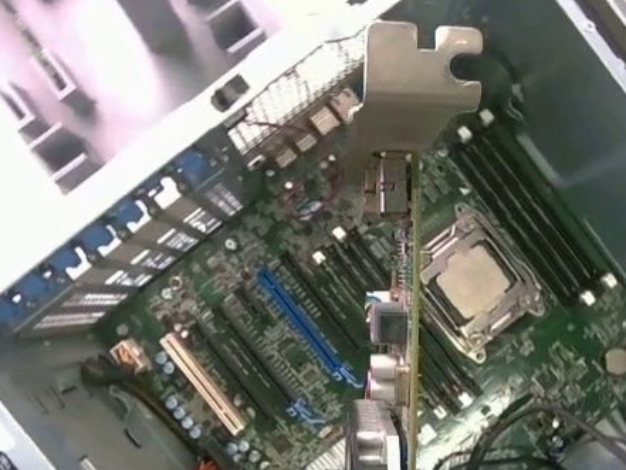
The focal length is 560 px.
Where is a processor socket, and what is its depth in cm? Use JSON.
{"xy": [481, 287], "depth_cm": 40.5}
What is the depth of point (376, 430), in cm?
13.7
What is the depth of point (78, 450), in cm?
28.9
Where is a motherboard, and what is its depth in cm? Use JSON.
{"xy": [247, 337], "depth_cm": 40.6}
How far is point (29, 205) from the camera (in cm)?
42.2
